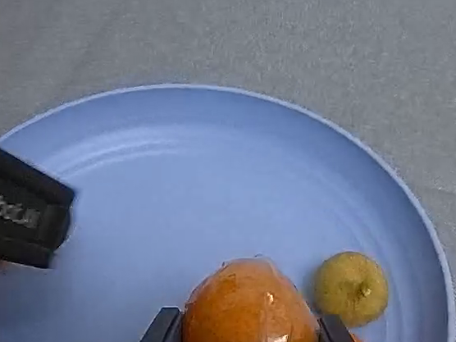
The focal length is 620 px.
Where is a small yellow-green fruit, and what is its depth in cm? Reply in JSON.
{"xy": [349, 281], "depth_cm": 20.6}
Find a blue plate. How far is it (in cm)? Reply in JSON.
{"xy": [185, 181], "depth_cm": 25.3}
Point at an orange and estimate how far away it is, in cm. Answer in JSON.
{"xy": [249, 329], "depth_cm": 12.2}
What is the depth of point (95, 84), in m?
0.31
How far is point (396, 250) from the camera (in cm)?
22.1
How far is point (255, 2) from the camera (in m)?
0.36
